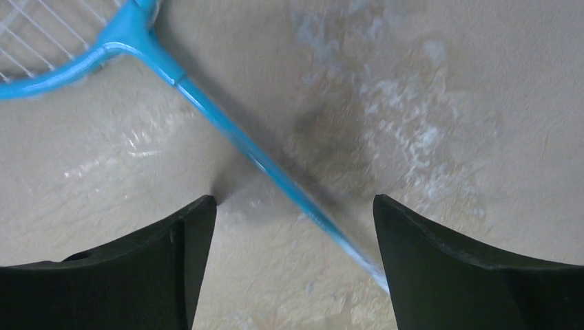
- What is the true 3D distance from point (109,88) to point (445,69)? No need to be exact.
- 15 centimetres.
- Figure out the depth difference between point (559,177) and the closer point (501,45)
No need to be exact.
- 3 centimetres.
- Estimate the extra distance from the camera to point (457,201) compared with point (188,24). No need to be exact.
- 4 centimetres.
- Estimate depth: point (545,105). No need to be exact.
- 14 centimetres.
